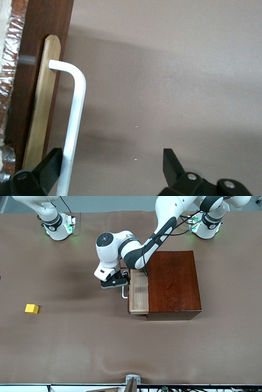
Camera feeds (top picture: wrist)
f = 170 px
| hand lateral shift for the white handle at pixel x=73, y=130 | 31mm to the left. |
